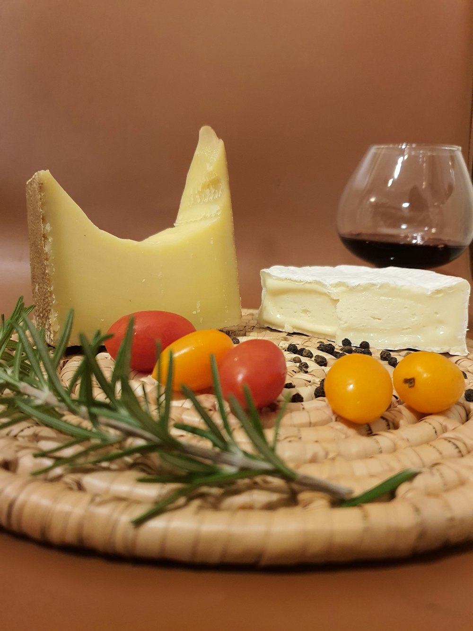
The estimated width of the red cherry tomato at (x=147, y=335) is 0.023 m.
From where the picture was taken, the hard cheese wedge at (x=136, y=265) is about 0.399 m away.
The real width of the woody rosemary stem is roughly 0.003 m.
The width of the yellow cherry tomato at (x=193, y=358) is 0.022 m.
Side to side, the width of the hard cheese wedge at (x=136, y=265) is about 0.097 m.
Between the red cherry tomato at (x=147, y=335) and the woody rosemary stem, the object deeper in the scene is the red cherry tomato.
